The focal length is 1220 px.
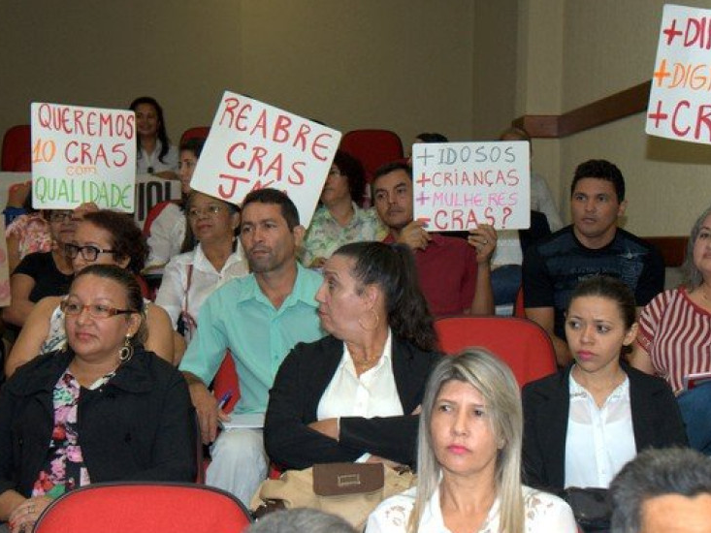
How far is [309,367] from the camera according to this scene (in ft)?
12.0

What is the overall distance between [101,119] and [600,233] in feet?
7.22

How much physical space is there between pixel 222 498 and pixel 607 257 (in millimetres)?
2713

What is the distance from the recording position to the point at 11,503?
333cm

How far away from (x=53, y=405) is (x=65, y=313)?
0.29 meters

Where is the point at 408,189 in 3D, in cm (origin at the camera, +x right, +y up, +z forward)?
(24, 34, 544)

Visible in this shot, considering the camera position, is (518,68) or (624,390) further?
(518,68)

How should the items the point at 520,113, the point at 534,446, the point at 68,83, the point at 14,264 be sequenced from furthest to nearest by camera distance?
the point at 68,83 → the point at 520,113 → the point at 14,264 → the point at 534,446

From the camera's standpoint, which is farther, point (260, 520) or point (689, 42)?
point (689, 42)

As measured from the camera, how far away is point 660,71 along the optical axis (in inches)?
165

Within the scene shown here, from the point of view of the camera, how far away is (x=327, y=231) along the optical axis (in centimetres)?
616

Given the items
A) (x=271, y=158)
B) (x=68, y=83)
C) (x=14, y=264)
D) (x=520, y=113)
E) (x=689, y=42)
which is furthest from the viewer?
(x=68, y=83)

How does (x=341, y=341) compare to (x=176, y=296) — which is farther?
(x=176, y=296)

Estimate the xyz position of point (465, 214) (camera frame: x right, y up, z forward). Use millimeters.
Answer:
(453, 215, 5048)

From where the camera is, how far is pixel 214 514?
268cm

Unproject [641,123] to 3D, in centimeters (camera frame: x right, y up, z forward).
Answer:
(146, 73, 624)

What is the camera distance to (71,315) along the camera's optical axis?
3.64 metres

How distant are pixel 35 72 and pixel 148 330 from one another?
7018 millimetres

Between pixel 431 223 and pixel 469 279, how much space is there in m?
0.34

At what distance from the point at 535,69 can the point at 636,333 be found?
4.45 metres

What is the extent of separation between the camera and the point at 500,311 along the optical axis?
578cm

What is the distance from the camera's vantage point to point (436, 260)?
17.0ft

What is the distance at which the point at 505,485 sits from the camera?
2.75m
